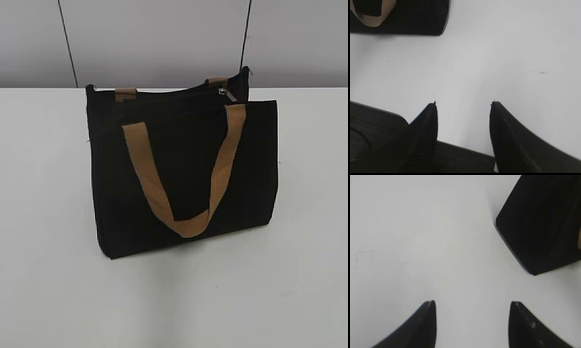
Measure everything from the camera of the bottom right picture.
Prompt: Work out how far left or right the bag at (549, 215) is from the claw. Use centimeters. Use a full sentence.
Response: To line the gripper up with the bag at (549, 215), it needs to move 12 cm right.

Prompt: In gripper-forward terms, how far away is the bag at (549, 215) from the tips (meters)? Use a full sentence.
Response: Looking down the gripper's axis, the fingertips are behind the bag at (549, 215) by 0.25 m.

